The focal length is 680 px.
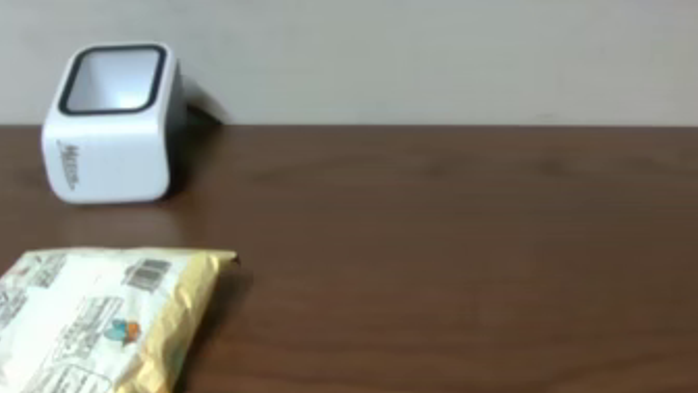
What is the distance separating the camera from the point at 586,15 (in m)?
0.541

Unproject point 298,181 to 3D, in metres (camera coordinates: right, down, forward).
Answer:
(-0.039, -0.011, 0.525)

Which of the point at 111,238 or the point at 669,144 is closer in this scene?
the point at 111,238

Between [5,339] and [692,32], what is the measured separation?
53.1 cm

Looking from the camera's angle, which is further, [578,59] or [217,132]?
[217,132]

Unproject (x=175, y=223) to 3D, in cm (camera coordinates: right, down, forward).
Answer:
(-12.1, 2.0, 48.1)

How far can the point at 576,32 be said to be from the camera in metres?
0.549

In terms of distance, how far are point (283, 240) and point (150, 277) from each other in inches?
4.71

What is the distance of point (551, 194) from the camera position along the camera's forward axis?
488 mm

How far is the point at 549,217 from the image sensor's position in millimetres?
461

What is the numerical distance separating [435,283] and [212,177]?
0.727ft

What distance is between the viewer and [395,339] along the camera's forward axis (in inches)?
14.12

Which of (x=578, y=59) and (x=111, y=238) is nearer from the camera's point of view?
(x=111, y=238)

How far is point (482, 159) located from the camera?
1.790 feet

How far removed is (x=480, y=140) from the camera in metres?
0.578

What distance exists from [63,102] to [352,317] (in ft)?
0.918

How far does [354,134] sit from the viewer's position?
1.968 ft

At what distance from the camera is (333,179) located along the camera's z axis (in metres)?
0.526

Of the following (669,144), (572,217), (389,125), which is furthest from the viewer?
(389,125)

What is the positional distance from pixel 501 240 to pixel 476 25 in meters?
0.206

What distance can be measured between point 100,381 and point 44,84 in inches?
16.47

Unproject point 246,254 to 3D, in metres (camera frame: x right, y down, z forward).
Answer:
(-0.066, 0.038, 0.440)

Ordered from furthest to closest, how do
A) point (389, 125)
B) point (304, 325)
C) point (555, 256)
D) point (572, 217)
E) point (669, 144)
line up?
point (389, 125), point (669, 144), point (572, 217), point (555, 256), point (304, 325)
